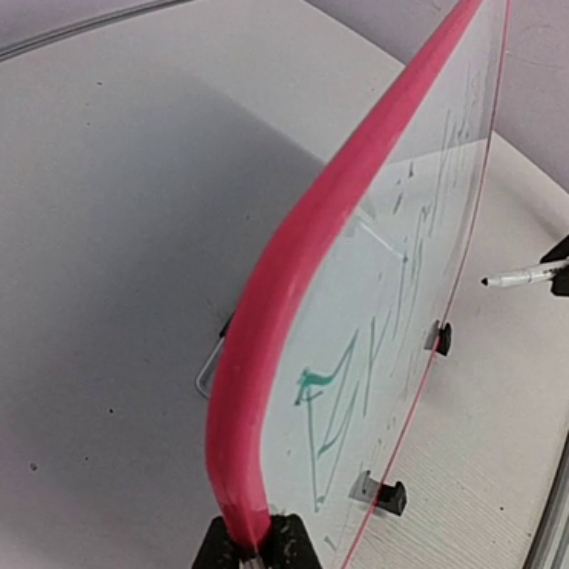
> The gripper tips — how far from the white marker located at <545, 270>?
24cm
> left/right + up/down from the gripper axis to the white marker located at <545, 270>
16cm right, 3cm down
